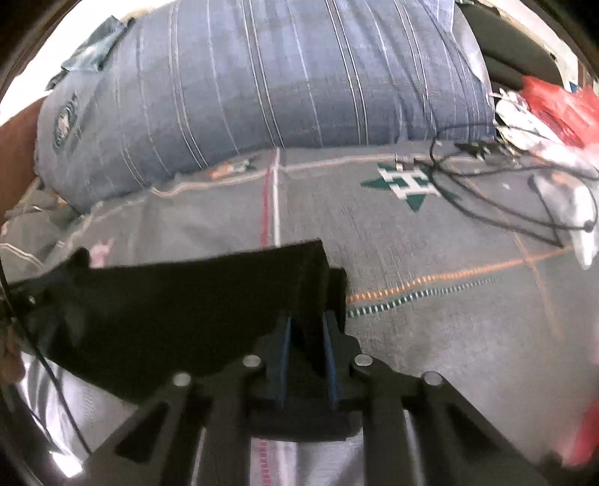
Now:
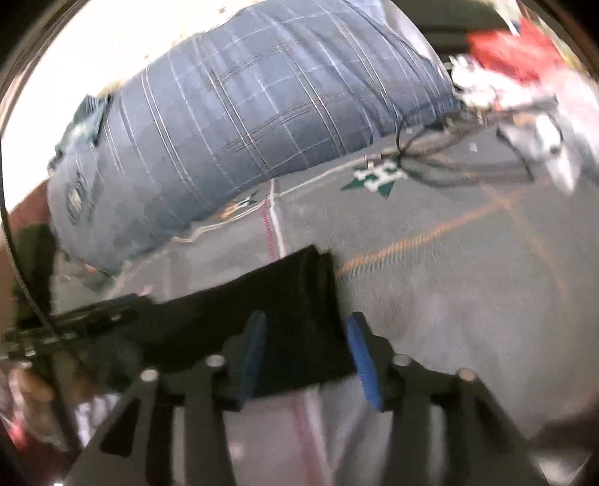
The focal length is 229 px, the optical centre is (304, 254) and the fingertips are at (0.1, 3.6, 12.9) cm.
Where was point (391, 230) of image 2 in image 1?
[412, 250]
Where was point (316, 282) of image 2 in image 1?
[318, 285]
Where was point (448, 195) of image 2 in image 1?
[480, 231]
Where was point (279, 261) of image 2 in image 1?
[275, 250]
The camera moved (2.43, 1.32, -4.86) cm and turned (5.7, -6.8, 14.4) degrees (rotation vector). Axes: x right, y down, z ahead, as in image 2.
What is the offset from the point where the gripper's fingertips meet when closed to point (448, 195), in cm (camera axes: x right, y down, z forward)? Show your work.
In image 1: (480, 231)
Lens distortion: too large to triangulate
Depth by eye ≈ 19.9 cm
Right of the camera ≈ 15.1 cm
Down from the camera ≈ -6.2 cm
From the fingertips = (right, down, depth) - fingertips = (15.1, -6.2, 19.9) - (0.1, 3.6, 12.9) = (15.0, -9.8, 7.0) cm
Between the fingers? no
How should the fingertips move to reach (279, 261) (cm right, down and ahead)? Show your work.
In image 1: (275, 250)
Lens distortion: small
Corrected for the turn = (275, 250) rotated by (-5.7, 6.8, -14.4) degrees = (305, 276)
Shift in x = 305 - 279 = 26 px
Pixels from centre = 305 - 304 = 1 px
Depth = (focal length × move right - pixels from centre × move ahead) / shift = (229 × 2.43 - 1 × (-4.86)) / 26 = (556.47 - (-4.86)) / 26 = 561.33 / 26 = 21.6 cm
Right of the camera = (x - centre x) × depth / focal length = (279 - 304) × 21.6 / 229 = -2.4 cm
Down from the camera = (y - centre y) × depth / focal length = (261 - 254) × 21.6 / 229 = 0.7 cm
From the fingertips = (right, down, depth) - fingertips = (-2.4, 0.7, 21.6) - (0.1, 3.6, 12.9) = (-2.5, -2.9, 8.7) cm
Between the fingers? no
